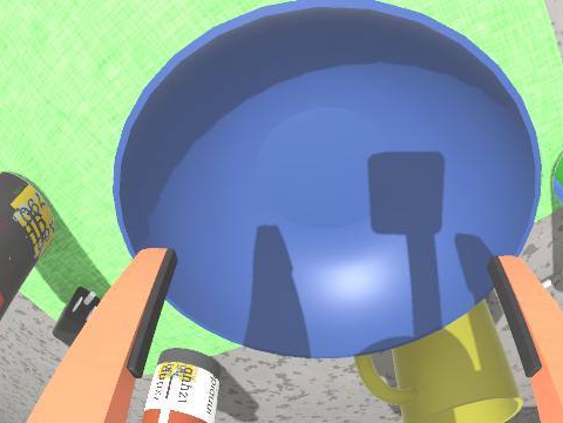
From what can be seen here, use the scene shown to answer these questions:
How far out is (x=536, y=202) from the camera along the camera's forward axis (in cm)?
12.5

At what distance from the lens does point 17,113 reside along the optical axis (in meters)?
0.175

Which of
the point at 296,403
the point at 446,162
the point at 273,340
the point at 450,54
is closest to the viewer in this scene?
the point at 450,54

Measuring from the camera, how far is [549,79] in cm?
14.4

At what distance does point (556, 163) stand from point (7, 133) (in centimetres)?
33.7

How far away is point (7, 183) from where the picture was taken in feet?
0.615

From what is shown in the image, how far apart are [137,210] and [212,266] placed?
0.190 feet

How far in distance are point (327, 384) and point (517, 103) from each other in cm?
31.0

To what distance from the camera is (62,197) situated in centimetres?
21.0

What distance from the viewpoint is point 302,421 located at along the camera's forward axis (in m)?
0.393

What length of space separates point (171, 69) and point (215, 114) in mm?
52

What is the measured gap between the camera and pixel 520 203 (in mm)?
135

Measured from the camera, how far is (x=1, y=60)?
15.5 centimetres

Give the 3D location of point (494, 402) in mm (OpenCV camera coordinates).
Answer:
(145, 133, 198)

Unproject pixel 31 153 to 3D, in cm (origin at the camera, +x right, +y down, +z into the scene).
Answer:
(-15.8, -3.6, 19.1)

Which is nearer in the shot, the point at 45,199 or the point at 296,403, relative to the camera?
the point at 45,199

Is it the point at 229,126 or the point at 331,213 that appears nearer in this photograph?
the point at 229,126
